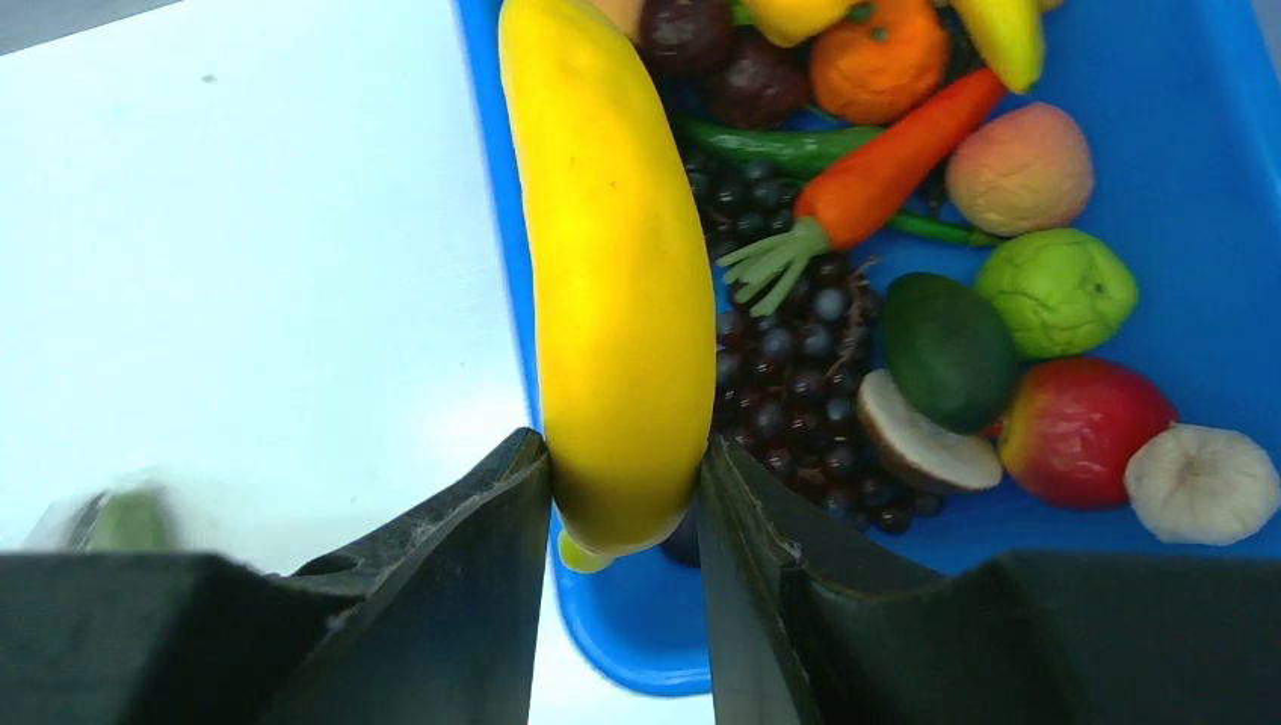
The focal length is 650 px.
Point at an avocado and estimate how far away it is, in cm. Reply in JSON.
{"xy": [949, 348], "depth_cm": 30.0}
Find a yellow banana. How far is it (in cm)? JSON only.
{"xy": [620, 272], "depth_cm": 12.1}
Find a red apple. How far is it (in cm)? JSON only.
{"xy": [1080, 431], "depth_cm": 29.1}
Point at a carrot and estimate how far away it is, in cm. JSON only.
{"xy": [882, 165], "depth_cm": 32.4}
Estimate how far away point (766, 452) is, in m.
0.340
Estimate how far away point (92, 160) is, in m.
0.499
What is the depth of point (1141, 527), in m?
0.275
